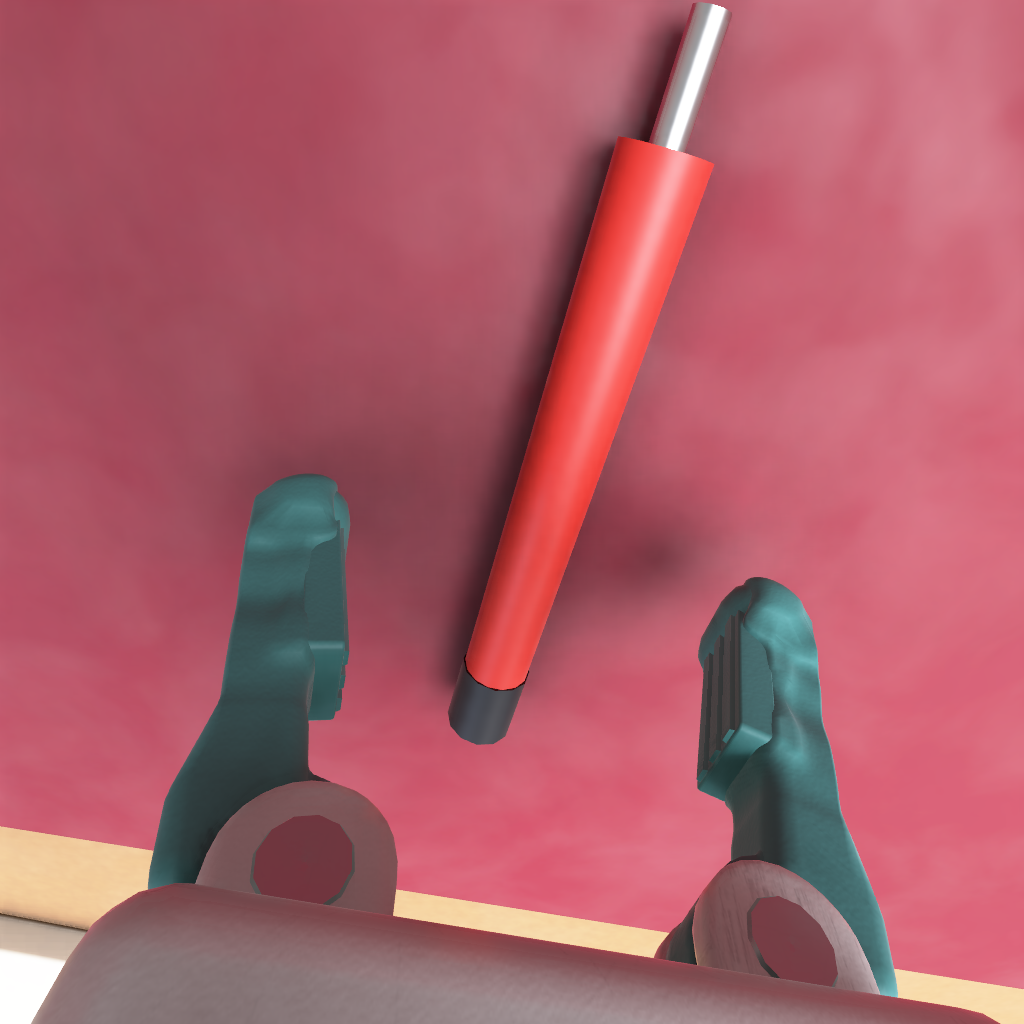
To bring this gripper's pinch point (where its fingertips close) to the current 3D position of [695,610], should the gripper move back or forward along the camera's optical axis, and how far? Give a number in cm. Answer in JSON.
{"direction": "forward", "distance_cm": 3.2}

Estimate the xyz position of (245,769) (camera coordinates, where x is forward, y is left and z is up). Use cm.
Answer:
(6.6, 2.9, -2.8)

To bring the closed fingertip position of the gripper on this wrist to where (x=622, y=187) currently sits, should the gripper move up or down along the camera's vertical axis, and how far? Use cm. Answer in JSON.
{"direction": "up", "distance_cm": 6.2}

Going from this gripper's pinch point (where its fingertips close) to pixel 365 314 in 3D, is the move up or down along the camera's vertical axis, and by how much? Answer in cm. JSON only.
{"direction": "up", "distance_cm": 5.0}

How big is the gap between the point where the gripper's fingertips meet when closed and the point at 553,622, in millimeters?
39

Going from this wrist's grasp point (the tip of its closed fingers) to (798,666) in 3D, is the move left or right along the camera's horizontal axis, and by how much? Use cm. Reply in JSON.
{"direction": "right", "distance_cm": 4.5}

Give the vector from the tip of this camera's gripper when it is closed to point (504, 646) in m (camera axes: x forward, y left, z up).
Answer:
(0.018, 0.006, -0.019)

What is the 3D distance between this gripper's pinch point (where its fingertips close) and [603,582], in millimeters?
34

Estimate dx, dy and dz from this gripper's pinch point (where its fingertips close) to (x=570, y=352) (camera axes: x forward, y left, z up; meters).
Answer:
(-0.014, -0.006, 0.040)

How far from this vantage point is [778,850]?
7.5 centimetres

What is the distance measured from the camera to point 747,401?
0.414 ft

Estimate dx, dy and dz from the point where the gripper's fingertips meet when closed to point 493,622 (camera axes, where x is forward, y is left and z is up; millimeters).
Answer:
(16, 9, -13)

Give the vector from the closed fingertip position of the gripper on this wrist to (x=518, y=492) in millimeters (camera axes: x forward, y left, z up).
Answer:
(3, 3, 16)

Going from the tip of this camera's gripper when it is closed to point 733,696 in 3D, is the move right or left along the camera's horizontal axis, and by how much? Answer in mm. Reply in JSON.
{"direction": "right", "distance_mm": 30}

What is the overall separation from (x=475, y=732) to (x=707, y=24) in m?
0.147

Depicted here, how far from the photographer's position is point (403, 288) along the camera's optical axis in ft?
0.381

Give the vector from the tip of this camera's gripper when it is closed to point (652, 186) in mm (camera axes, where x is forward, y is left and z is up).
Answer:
(-30, -17, 61)

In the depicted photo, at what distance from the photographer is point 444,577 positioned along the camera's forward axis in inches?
5.95

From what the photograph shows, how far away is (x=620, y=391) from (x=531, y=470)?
0.077ft
